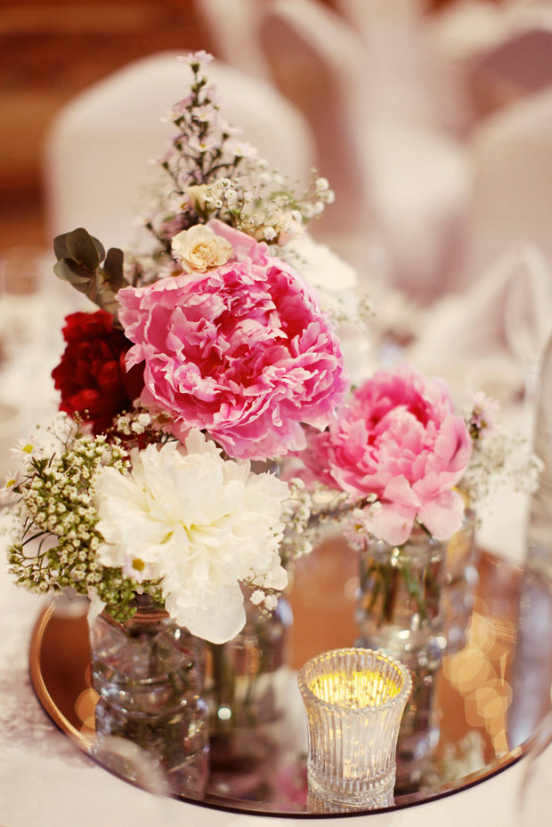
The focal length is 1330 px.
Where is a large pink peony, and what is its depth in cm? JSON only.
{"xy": [236, 351], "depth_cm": 62.0}
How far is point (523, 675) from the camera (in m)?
0.77
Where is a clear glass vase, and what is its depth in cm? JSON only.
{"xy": [153, 695], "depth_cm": 69.5}
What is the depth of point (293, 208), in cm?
69.1
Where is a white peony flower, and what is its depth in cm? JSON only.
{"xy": [193, 530], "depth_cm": 61.0}
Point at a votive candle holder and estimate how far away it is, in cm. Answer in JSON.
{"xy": [353, 725], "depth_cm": 63.6}
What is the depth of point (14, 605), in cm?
83.1
